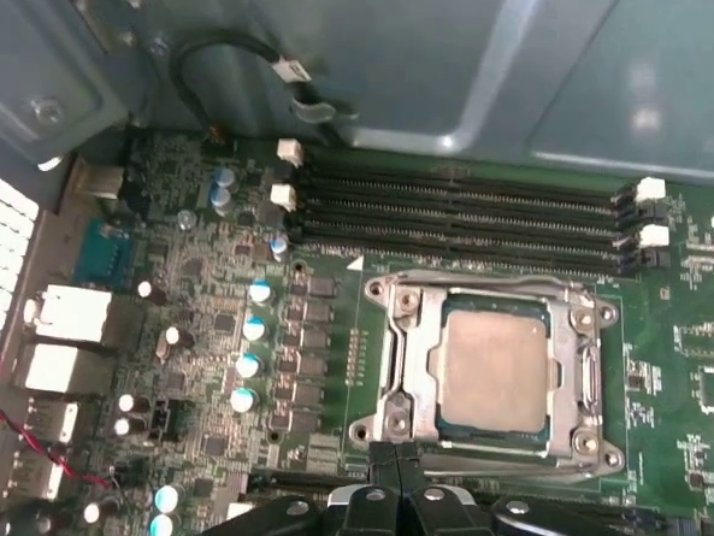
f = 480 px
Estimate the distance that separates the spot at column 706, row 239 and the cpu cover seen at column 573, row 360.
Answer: ~0.086 m
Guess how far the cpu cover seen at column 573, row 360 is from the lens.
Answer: ~0.179 m
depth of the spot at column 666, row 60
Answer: ~0.148 m
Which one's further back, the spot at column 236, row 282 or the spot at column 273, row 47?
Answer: the spot at column 236, row 282
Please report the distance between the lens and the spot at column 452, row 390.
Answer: ~0.174 m
